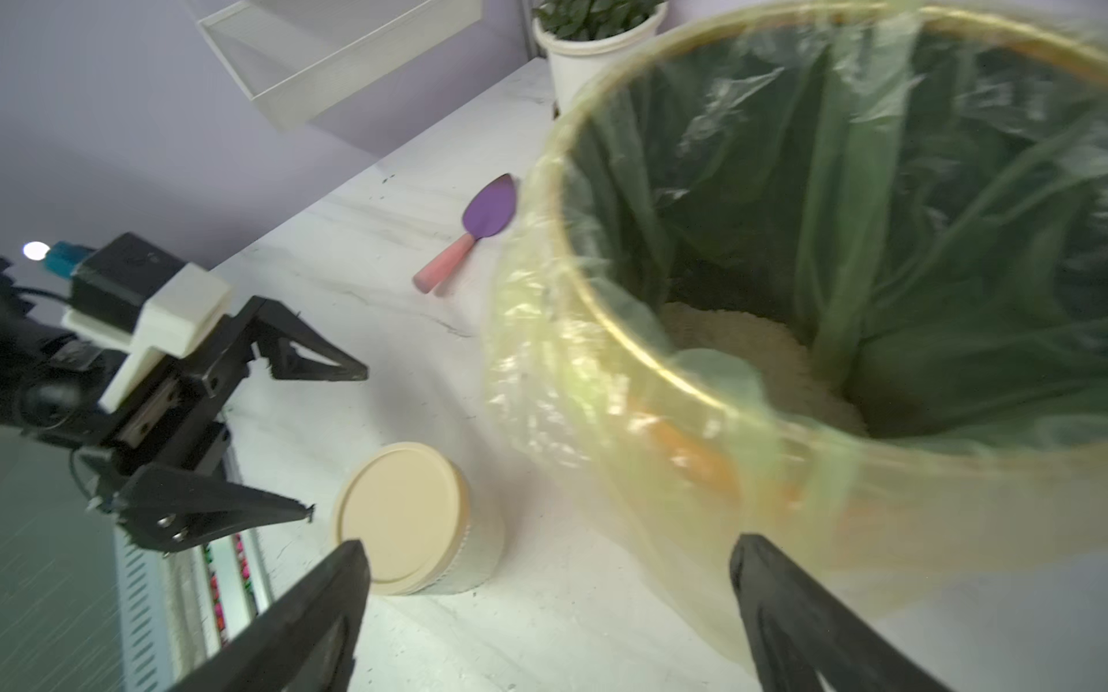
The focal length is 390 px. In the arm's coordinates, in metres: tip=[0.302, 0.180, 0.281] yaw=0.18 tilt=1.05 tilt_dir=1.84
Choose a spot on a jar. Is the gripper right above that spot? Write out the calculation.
Jar: at (414, 514)
Where the gripper would land: (594, 596)
Gap right in the image ≈ -0.099 m
Gap up in the image ≈ 0.034 m
Image right, in the arm's axes = (cos(yaw), sin(yaw)) = (cos(0.18), sin(0.18)) = (0.984, 0.179)
Image up, in the arm's axes = (-sin(yaw), cos(yaw)) = (-0.179, 0.984)
Move = gap right · image right + gap up · image up = -0.099 · (0.984, 0.179) + 0.034 · (-0.179, 0.984) = (-0.104, 0.016) m
Target = tip + move = (0.302, 0.180) + (-0.104, 0.016) = (0.198, 0.196) m
Distance to move = √((-0.104)² + 0.016²) = 0.105 m
Lined up (within 0.02 m)? 0.105 ≥ 0.02, so no
